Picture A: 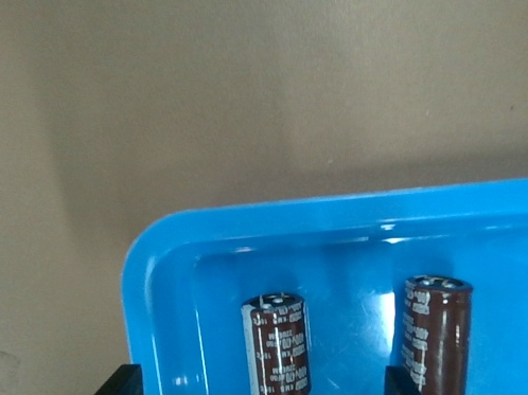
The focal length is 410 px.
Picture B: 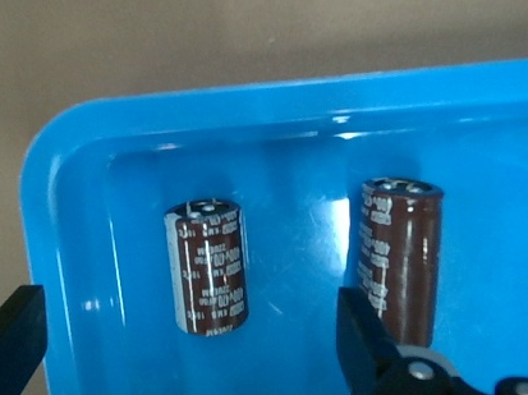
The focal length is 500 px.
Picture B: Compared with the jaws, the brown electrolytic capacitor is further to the right in the image.
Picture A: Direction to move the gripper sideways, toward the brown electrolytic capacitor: right.
